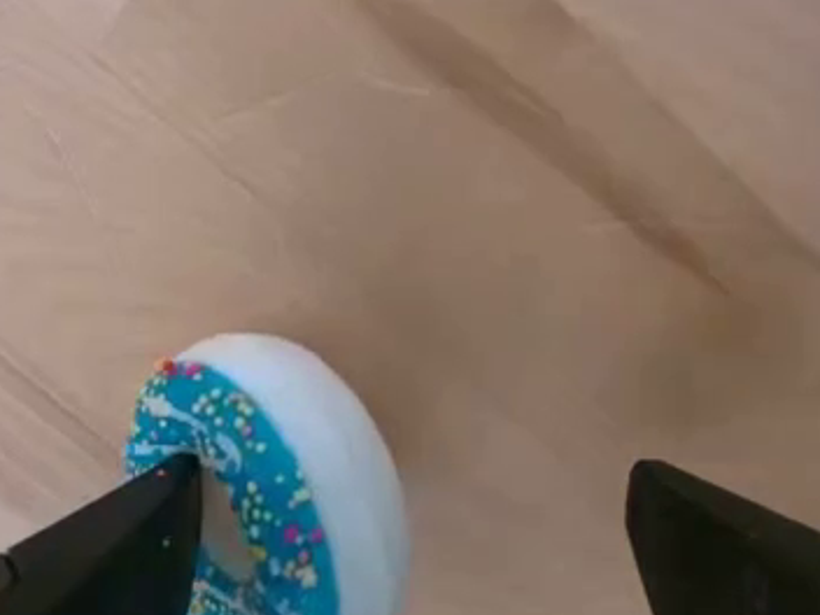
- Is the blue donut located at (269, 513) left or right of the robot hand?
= left
